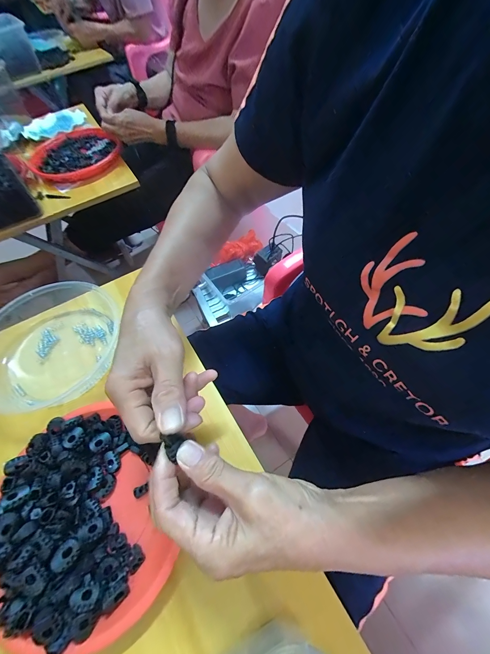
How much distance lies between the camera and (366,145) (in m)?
0.205

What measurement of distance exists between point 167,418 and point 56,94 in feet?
7.062

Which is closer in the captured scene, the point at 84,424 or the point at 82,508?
the point at 82,508

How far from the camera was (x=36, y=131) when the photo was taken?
2.583 ft

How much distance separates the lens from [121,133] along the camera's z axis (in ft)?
2.075

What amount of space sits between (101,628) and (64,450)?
0.487 feet

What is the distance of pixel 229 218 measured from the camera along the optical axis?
0.324 meters

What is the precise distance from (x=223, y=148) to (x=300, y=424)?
74.2cm

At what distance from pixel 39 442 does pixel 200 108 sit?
2.963 ft

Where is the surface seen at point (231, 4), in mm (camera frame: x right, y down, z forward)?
(-29, -683, 551)

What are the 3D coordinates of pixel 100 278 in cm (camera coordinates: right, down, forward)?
(-62.0, -20.8, 111.5)

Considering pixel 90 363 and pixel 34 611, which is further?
pixel 90 363

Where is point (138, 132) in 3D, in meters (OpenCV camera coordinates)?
(-0.266, -0.486, 0.649)

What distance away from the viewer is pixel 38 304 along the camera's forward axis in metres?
0.399

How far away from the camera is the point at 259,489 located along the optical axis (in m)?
0.170

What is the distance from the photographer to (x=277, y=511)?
0.543ft

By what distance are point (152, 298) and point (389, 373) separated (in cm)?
22.0

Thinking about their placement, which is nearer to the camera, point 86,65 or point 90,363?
point 90,363

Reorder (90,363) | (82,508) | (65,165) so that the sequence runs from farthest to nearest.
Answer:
(65,165) > (90,363) > (82,508)

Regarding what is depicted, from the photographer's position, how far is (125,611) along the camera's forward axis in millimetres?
214

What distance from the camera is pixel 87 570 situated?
230 millimetres

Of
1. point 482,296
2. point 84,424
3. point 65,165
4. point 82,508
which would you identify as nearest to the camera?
point 482,296

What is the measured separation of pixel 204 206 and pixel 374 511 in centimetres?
33.6
